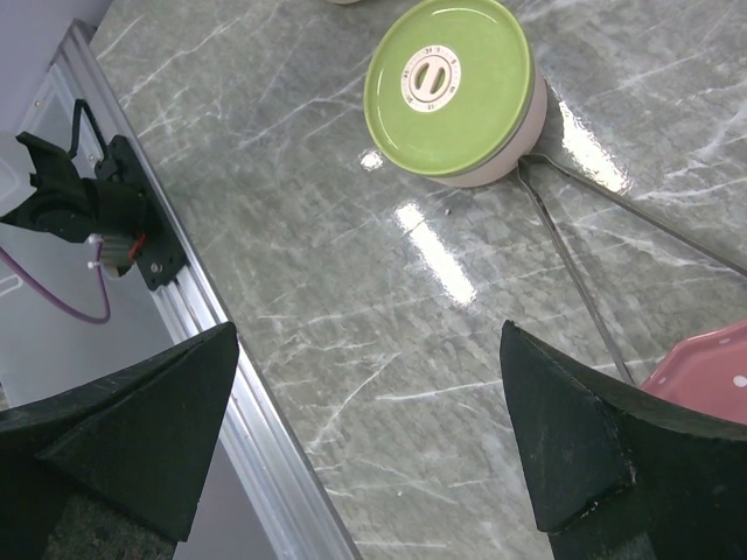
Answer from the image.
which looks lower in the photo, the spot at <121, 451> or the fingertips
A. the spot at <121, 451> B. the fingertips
A. the spot at <121, 451>

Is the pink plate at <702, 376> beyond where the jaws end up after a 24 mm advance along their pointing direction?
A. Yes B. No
A. Yes

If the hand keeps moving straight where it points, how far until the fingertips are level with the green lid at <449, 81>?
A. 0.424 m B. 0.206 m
B. 0.206 m

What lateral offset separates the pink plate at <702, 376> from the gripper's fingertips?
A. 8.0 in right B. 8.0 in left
A. 8.0 in right

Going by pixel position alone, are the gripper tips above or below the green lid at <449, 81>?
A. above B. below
B. below

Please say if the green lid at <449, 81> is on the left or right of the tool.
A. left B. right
B. right

